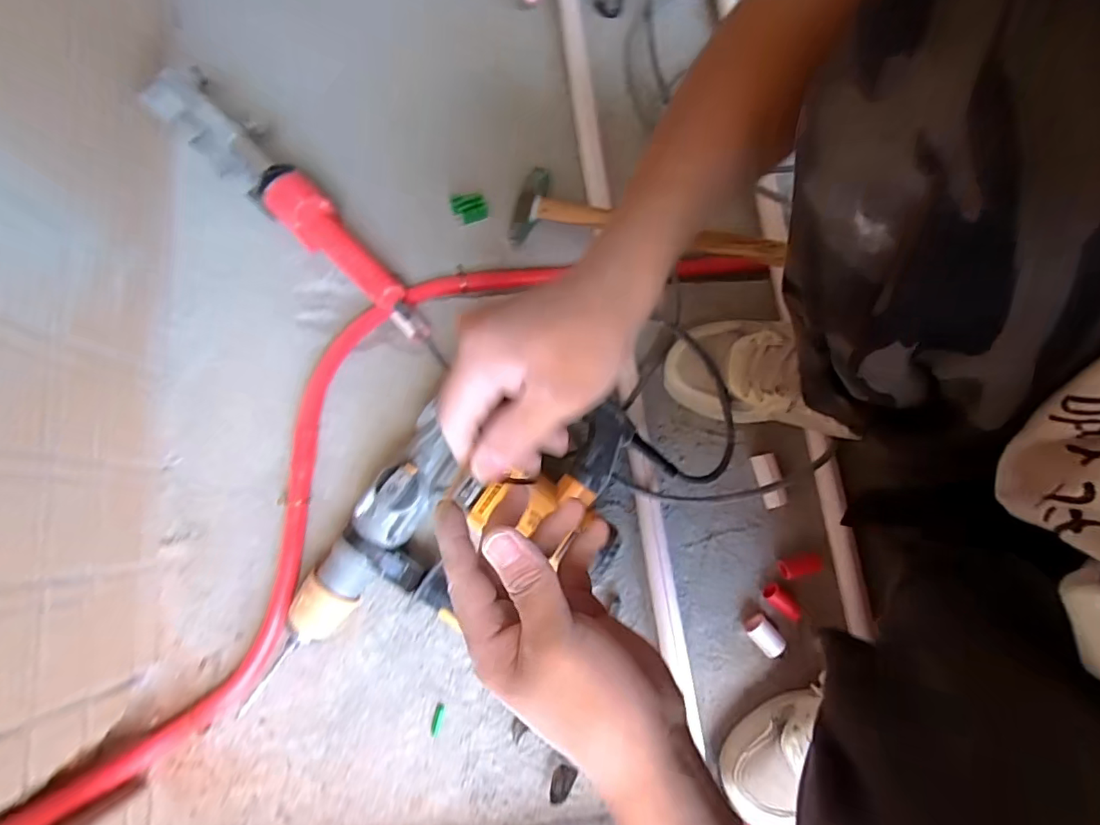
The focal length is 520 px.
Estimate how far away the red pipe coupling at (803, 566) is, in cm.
55.8
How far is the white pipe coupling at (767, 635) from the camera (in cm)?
54.4
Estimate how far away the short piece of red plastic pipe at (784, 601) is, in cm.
55.1
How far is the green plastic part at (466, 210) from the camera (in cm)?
61.9
